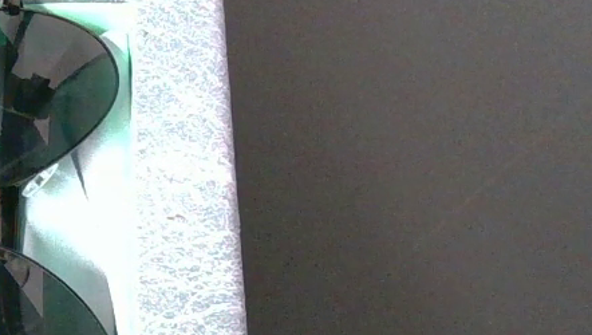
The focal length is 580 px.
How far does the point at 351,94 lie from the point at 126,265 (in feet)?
0.328

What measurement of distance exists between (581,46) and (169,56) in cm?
18.4

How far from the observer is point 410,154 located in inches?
8.06

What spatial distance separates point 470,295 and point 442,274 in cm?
1.1

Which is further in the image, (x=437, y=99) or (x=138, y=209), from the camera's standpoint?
(x=437, y=99)

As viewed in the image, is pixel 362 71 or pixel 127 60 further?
pixel 362 71

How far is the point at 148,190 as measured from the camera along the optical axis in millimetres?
89

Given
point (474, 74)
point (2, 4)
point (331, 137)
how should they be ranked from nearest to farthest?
point (2, 4) < point (331, 137) < point (474, 74)

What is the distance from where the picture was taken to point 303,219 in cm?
18.9

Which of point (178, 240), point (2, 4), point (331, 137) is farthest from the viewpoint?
point (331, 137)

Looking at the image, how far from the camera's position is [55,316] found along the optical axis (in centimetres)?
13.3

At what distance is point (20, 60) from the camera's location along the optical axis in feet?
0.519

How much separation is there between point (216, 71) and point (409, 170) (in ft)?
0.378

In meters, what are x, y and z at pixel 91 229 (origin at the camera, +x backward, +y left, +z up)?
(-0.152, 0.056, -0.017)

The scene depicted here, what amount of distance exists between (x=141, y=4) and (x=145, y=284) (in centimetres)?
5.1

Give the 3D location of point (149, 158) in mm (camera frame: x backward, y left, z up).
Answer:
(-91, 24, 1)

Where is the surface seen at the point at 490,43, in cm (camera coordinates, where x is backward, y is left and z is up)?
(-22.7, -6.8, 4.4)

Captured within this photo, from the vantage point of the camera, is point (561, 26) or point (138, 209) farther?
point (561, 26)

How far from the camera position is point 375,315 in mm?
183

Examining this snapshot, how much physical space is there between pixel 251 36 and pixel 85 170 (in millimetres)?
81

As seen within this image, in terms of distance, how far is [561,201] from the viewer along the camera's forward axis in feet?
0.691

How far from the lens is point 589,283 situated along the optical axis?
20.2 cm

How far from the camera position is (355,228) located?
192 mm
